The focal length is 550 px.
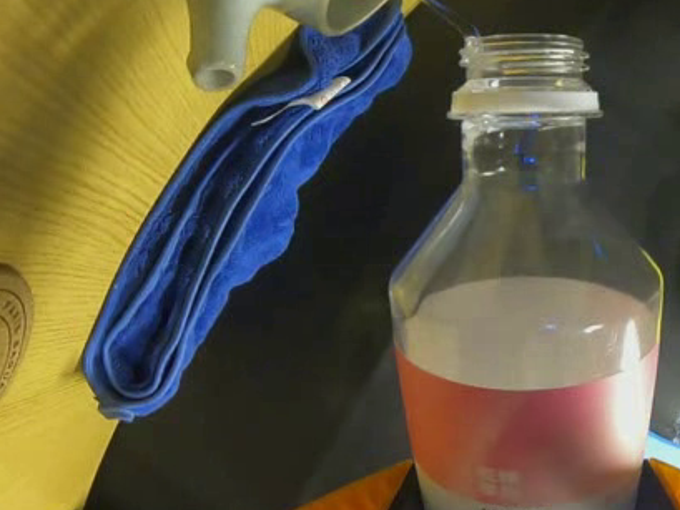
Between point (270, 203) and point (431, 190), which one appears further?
point (431, 190)

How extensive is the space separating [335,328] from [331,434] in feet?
0.367

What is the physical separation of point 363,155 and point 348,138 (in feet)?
0.081

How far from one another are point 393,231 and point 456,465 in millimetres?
408

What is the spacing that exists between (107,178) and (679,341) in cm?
58.2

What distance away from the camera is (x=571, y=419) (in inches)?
3.39

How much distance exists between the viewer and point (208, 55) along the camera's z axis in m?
0.072

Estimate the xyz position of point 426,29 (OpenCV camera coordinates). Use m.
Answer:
(0.077, -0.274, 0.525)

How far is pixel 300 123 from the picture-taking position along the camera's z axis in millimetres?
280

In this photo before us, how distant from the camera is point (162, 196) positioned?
0.250 m

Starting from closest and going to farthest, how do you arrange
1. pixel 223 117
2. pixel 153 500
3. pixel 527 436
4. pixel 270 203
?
pixel 527 436 → pixel 223 117 → pixel 270 203 → pixel 153 500

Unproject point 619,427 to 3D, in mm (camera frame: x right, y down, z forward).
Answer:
(52, 40, 89)

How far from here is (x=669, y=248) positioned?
0.516 m

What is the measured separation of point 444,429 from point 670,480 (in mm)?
62

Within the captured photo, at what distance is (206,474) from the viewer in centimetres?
46.6

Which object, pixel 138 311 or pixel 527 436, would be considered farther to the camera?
pixel 138 311

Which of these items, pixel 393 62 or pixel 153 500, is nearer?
pixel 393 62

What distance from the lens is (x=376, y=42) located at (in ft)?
1.017

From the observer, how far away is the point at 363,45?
30.9cm

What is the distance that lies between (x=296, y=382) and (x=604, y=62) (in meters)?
0.486

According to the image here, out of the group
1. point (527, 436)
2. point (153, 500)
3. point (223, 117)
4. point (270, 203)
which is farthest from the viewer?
point (153, 500)

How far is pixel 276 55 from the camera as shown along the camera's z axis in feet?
0.917

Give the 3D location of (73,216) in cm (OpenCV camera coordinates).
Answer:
(-10.1, -1.4, 18.1)
